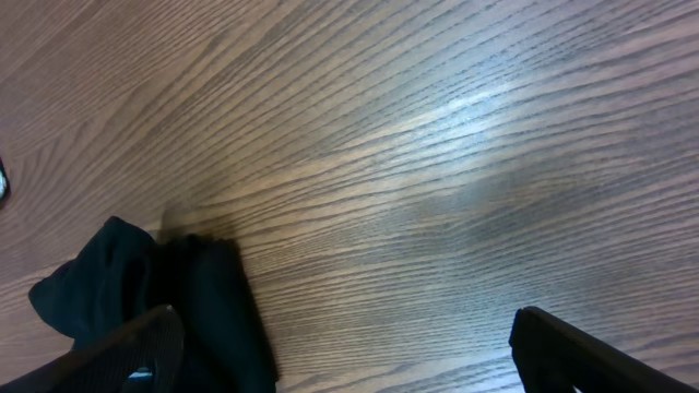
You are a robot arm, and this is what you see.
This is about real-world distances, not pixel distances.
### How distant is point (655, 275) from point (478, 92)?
Straight line: 141 mm.

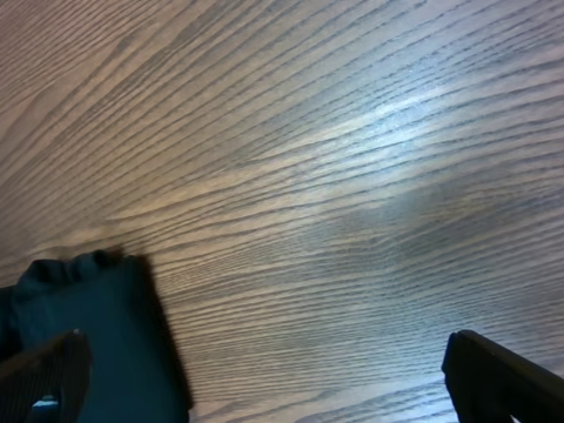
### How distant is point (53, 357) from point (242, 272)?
Straight line: 190 mm.

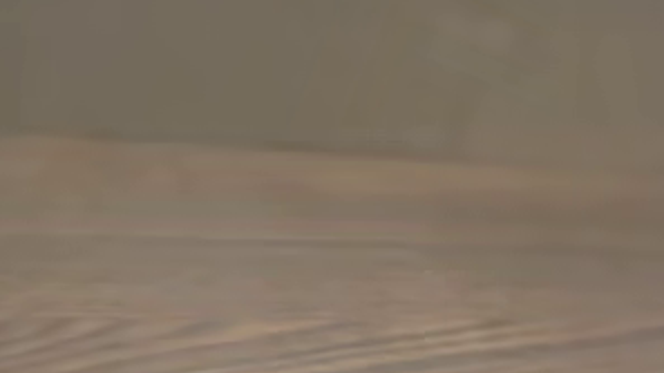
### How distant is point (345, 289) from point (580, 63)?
Straight line: 360 mm.

